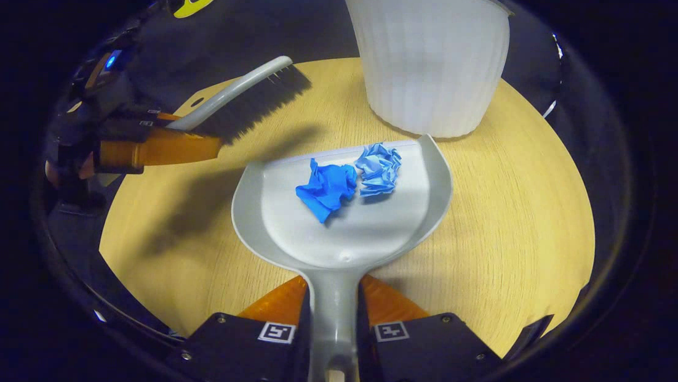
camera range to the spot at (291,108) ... 305 millimeters
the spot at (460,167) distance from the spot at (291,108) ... 281 millimeters
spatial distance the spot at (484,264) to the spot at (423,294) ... 72 millimeters
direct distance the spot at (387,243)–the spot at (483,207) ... 121 millimeters
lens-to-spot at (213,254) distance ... 193 millimeters
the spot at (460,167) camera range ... 202 millimeters
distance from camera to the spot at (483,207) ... 173 millimeters
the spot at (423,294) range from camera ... 142 millimeters
